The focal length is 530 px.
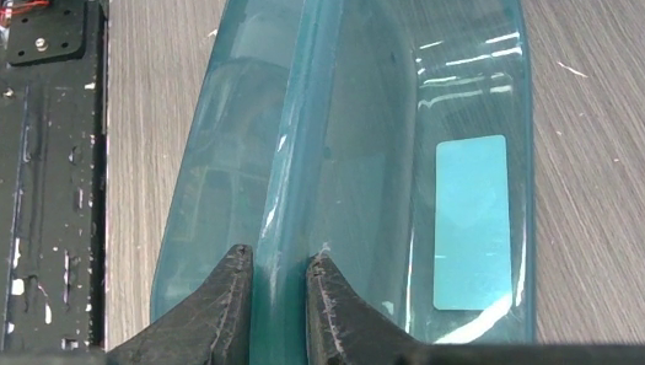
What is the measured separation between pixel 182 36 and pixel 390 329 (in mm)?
432

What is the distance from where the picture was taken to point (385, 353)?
79 millimetres

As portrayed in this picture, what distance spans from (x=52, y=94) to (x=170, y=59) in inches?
4.13

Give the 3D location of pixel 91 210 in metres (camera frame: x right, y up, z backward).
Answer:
(-0.175, -0.021, -0.392)

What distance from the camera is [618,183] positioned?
0.382 meters

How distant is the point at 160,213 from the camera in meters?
0.389

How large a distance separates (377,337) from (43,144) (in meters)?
0.414

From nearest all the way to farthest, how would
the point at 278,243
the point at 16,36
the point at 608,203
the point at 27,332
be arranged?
the point at 278,243 → the point at 27,332 → the point at 608,203 → the point at 16,36

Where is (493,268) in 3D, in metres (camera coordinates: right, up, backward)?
(0.110, -0.056, -0.349)

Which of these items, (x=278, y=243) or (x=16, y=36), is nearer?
(x=278, y=243)

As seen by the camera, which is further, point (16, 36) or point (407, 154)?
point (16, 36)

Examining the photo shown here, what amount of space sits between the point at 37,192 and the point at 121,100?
101mm

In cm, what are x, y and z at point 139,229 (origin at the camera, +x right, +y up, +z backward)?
(-13.5, -3.4, -38.4)

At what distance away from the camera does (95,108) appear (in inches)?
17.15

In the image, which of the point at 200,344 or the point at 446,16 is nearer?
the point at 200,344

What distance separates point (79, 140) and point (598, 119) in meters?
0.403

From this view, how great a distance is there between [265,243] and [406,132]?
0.864ft

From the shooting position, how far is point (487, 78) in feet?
1.311

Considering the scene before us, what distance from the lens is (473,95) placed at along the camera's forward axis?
397 millimetres

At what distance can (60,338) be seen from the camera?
0.347 m

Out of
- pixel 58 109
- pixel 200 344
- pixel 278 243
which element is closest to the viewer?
pixel 200 344

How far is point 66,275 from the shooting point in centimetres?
36.8

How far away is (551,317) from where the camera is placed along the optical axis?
1.120 feet
